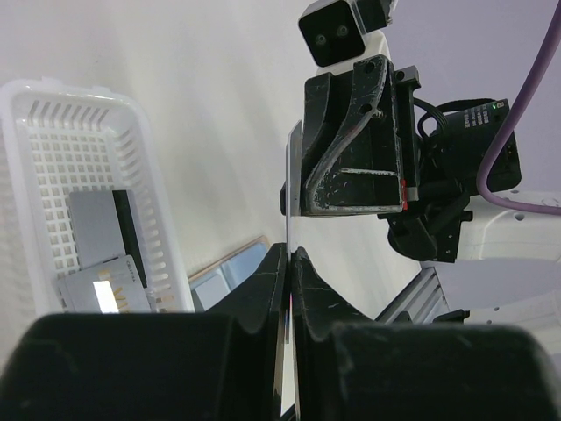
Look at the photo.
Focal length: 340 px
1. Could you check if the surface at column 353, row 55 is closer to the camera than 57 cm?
Yes
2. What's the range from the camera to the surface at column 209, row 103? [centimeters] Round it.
42 cm
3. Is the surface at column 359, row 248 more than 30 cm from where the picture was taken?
Yes
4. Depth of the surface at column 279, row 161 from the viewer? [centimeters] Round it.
49 cm
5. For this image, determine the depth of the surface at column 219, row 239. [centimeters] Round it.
38 cm
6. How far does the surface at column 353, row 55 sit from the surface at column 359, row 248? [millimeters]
389 mm
